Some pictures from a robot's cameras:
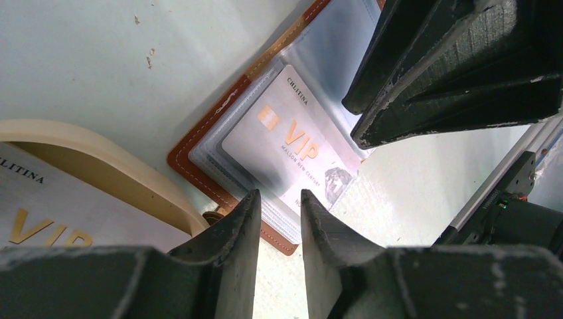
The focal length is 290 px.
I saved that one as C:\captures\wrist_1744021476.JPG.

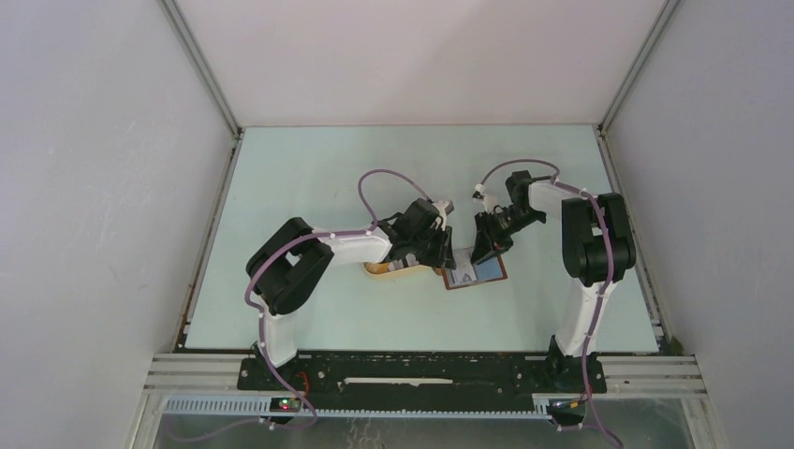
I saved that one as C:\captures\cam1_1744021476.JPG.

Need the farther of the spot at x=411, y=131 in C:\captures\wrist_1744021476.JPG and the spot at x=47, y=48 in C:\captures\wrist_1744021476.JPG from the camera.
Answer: spot at x=411, y=131 in C:\captures\wrist_1744021476.JPG
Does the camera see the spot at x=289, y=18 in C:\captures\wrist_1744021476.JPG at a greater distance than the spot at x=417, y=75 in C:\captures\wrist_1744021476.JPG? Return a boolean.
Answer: True
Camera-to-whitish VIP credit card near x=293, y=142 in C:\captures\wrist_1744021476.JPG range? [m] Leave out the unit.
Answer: 0.153
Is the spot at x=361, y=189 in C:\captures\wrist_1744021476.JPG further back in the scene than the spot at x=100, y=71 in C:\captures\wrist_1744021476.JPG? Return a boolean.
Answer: True
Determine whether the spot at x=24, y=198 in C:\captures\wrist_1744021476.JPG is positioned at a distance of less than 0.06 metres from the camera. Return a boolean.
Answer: False
